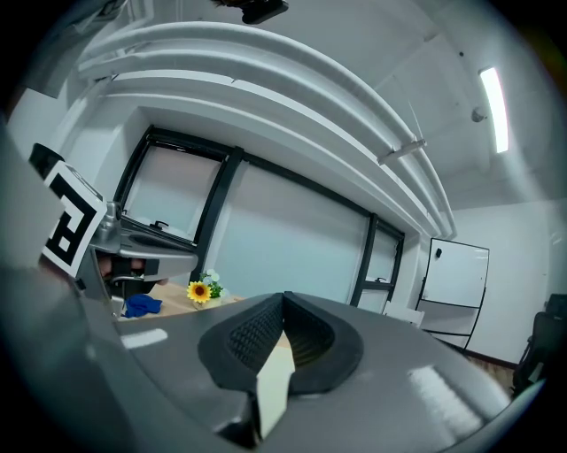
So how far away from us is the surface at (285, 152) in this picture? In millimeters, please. approximately 908 millimeters
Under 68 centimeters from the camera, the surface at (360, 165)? no
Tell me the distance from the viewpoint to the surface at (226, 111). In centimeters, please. approximately 70.5 centimeters
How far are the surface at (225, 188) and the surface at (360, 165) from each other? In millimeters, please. approximately 1166 millimeters
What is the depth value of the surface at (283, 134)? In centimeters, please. approximately 83.3 centimeters
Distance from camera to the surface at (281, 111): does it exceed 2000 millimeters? no
